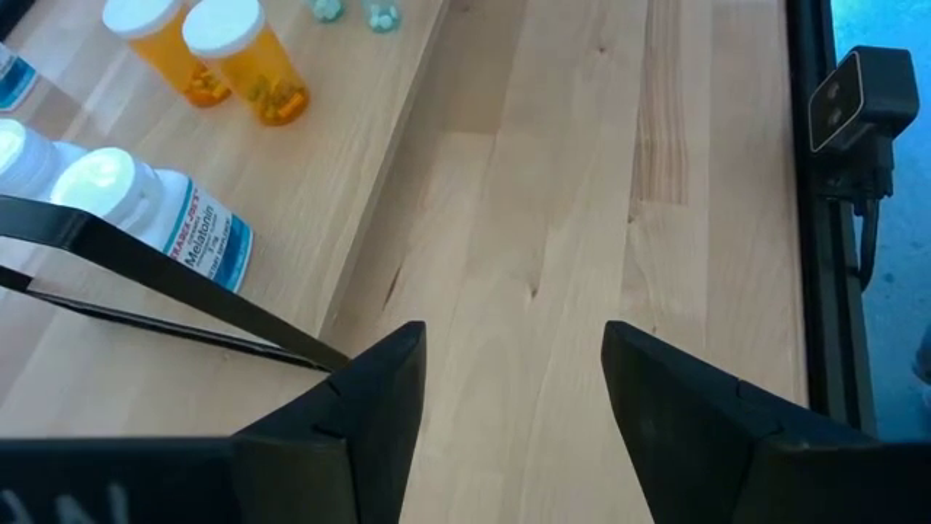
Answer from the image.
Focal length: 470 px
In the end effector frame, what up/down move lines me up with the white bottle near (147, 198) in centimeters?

Up: 1.5 cm.

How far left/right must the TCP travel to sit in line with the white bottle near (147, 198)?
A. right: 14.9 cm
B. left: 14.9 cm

B.

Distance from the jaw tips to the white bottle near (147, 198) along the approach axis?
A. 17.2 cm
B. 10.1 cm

B.

